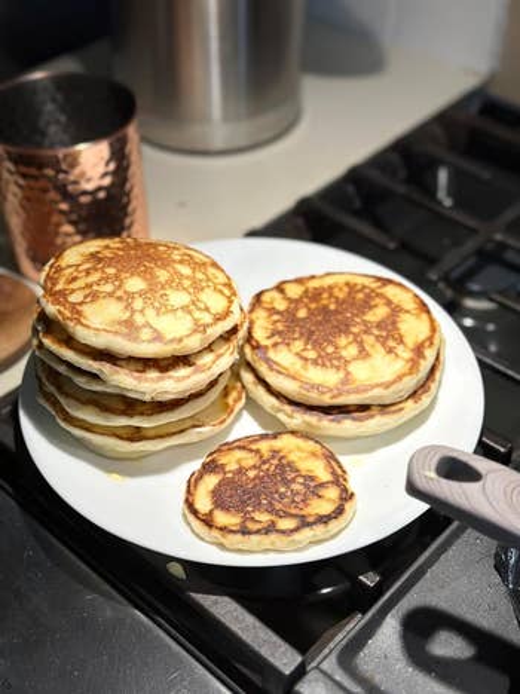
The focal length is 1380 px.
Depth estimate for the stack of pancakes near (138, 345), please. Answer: 752 millimeters.
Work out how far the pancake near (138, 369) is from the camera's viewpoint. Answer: 761 millimeters.
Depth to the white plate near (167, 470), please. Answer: 798 millimeters.
